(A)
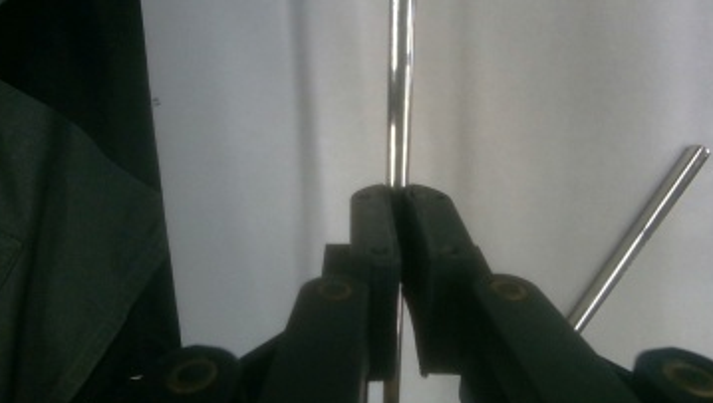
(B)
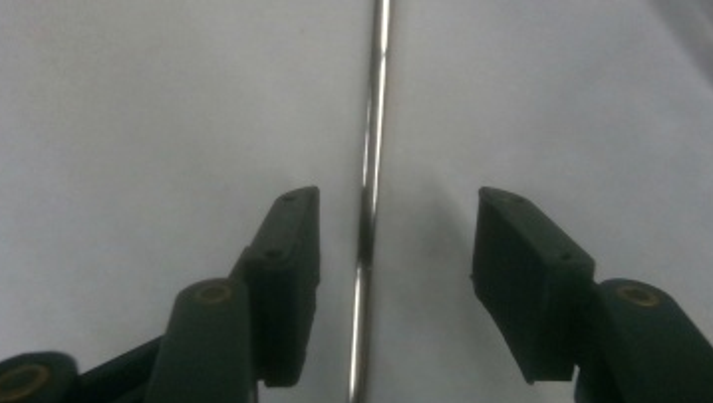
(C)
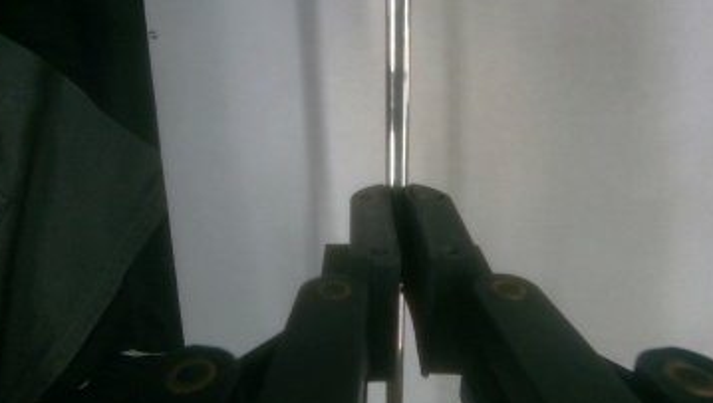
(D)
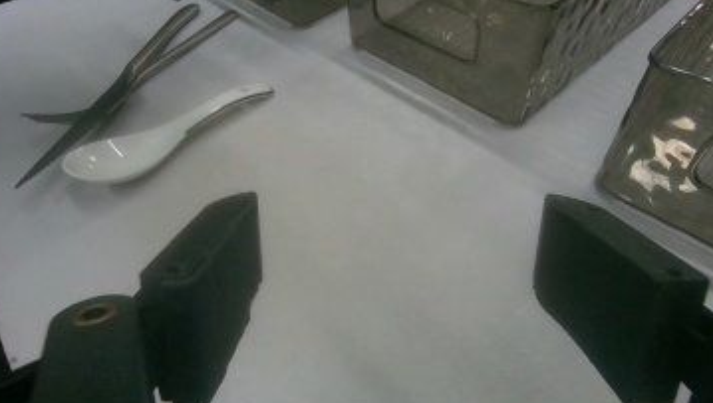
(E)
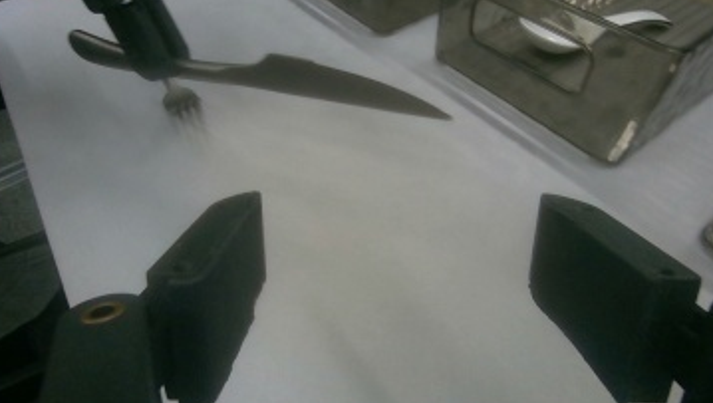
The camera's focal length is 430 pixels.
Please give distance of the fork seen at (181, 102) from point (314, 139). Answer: 10.3 cm
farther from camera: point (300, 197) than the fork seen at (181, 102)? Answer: no
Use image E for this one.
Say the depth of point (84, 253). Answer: 22.6 cm
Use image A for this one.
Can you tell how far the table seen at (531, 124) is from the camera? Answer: 17.7 cm
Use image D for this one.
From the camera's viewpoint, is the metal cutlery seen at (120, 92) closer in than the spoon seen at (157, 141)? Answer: no
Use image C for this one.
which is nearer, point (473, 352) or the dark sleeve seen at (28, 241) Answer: point (473, 352)
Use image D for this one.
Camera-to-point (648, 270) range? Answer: 6.9 cm
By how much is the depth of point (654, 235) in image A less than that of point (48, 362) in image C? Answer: 3.9 cm
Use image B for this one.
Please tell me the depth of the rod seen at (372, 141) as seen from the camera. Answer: 12.4 cm
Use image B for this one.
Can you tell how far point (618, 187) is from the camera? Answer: 12.3 cm
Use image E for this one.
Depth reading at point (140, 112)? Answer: 29.6 cm
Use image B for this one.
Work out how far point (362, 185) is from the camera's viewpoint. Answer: 12.5 cm
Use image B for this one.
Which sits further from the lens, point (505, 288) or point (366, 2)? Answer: point (366, 2)
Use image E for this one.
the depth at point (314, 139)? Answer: 27.1 cm
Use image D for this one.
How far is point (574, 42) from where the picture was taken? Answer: 24.4 cm
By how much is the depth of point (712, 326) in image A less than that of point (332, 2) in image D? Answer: 16.0 cm
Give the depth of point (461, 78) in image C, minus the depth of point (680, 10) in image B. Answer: 4.2 cm
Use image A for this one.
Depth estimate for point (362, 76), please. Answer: 16.9 cm
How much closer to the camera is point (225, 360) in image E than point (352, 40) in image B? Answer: 4.5 cm
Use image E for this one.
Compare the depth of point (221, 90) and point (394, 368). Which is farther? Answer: point (221, 90)
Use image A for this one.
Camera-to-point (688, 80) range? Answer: 18.2 cm
